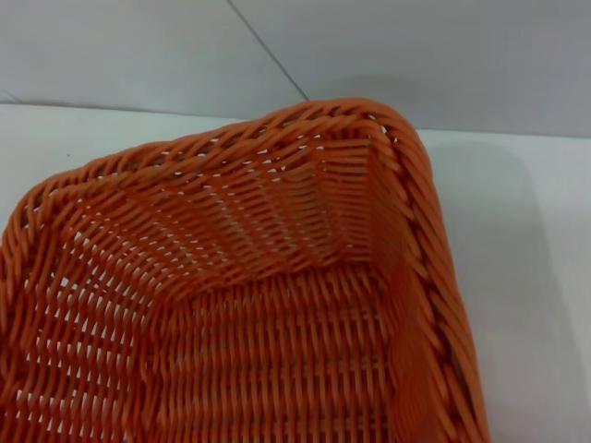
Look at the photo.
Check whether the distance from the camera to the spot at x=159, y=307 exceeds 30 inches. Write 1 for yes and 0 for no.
0

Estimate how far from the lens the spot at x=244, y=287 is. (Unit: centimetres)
Depth: 33.9 centimetres.

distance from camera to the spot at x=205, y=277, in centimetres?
Approximately 34.2 centimetres.

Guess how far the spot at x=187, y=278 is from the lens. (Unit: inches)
Close to 13.5 inches.

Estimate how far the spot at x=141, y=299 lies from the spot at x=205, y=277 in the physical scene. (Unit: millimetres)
I get 40 millimetres.

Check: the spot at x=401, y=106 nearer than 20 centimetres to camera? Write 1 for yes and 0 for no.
0

